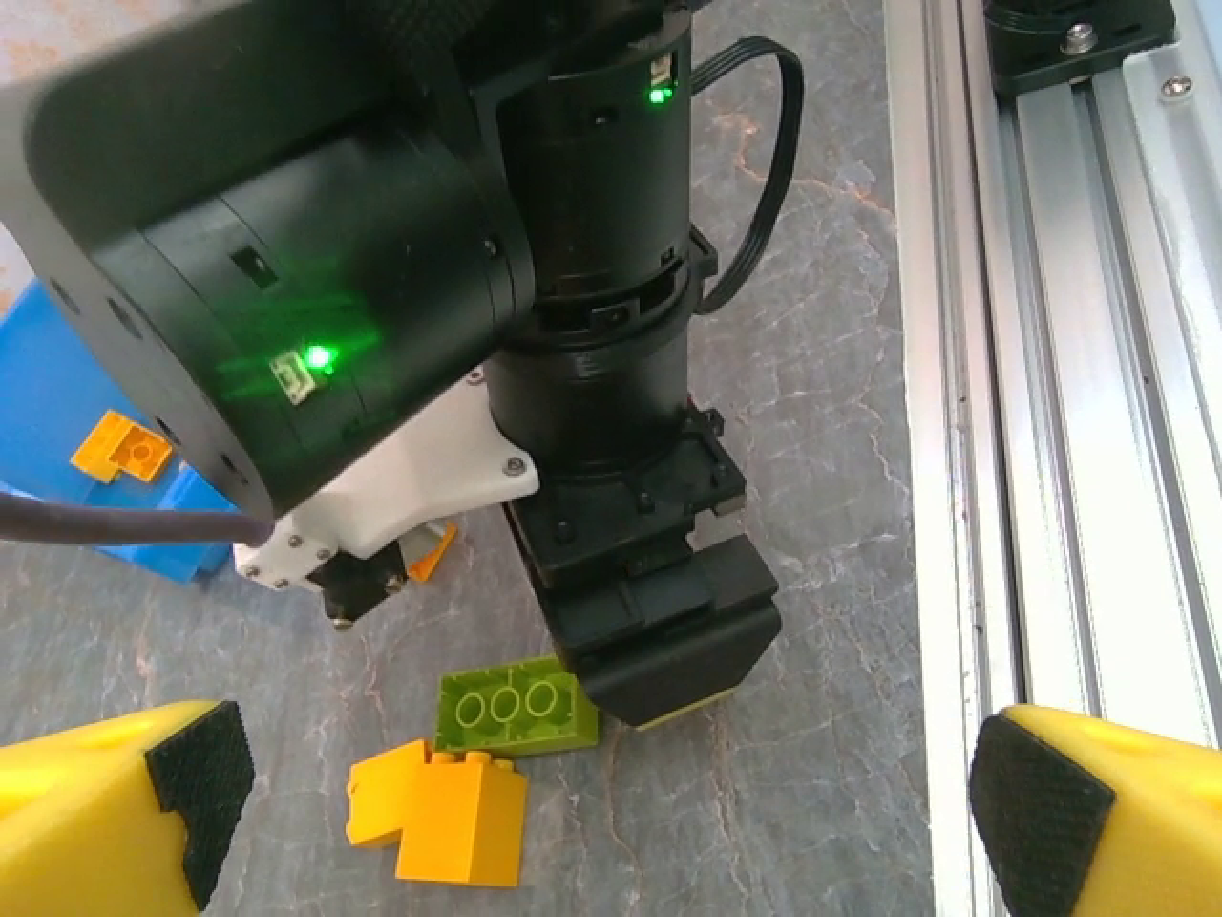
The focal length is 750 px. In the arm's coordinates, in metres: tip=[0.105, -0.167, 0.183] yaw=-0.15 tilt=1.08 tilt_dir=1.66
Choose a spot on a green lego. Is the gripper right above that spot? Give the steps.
Green lego: at (520, 707)
Where the gripper would land: (862, 860)
Error right in the picture ≈ -0.113 m
Error up in the picture ≈ 0.055 m
Picture right, in the arm's axes = (cos(yaw), sin(yaw)) = (cos(-0.15), sin(-0.15)) = (0.989, -0.149)
Picture up, in the arm's axes = (-sin(yaw), cos(yaw)) = (0.149, 0.989)
Move = error right × picture right + error up × picture up = -0.113 × (0.989, -0.149) + 0.055 × (0.149, 0.989) = (-0.104, 0.071) m
Target = tip + move = (0.105, -0.167) + (-0.104, 0.071) = (0.001, -0.096) m
Length of the move = √((-0.104)² + 0.071²) = 0.126 m
Lined up (within 0.02 m)? 0.126 ≥ 0.02, so no
